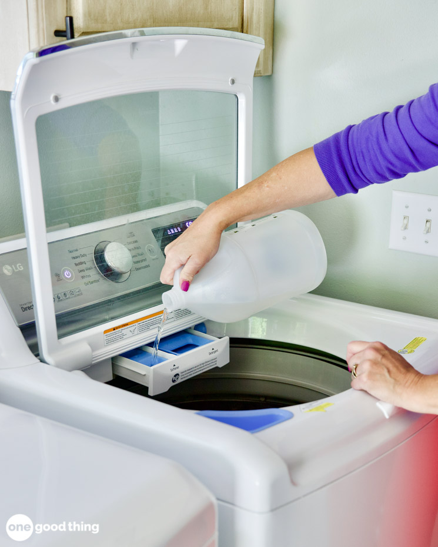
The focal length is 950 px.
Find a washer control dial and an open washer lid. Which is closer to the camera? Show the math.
Washer control dial: at (113, 261), depth ≈ 156.5 cm
Open washer lid: at (82, 99), depth ≈ 140.4 cm
Depths: 140.4 < 156.5
Answer: open washer lid
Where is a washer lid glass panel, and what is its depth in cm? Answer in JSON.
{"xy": [127, 193], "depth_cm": 157.3}
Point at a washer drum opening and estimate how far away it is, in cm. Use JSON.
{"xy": [258, 379], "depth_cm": 168.5}
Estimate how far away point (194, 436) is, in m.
1.244
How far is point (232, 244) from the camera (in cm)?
157.2
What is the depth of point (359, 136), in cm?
152.1
